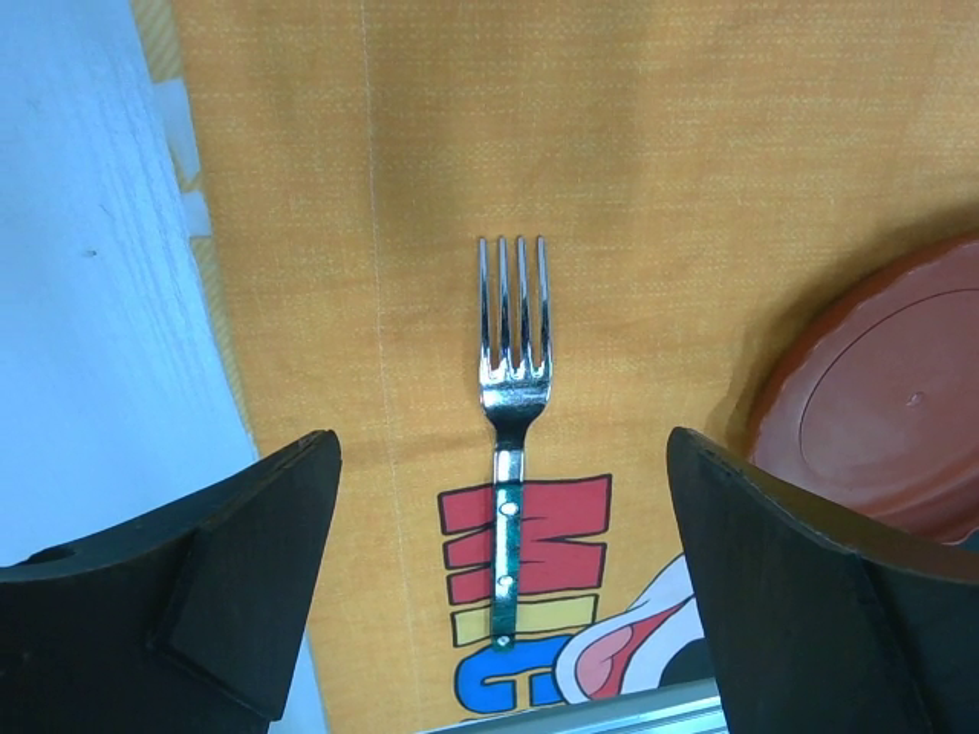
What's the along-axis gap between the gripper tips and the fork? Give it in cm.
4.9
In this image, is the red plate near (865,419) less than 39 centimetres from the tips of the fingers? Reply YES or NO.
YES
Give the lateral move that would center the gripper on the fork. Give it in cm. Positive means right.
+0.5
